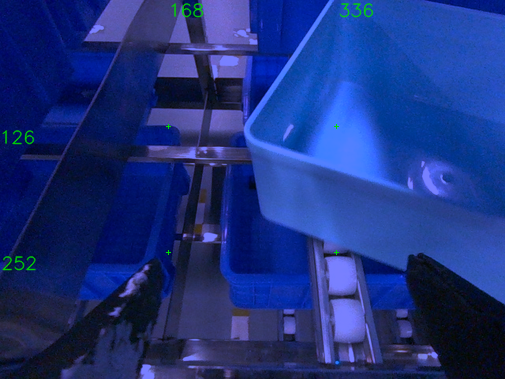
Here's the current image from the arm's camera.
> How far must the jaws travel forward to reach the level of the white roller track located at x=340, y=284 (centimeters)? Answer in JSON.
{"answer_cm": 10.3}
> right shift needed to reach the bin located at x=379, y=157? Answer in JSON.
{"answer": true}
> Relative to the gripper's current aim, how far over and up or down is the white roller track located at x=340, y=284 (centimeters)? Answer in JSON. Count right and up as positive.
{"right_cm": 5.5, "up_cm": -11.3}
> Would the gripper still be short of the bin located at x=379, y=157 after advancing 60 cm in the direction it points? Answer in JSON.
{"answer": false}
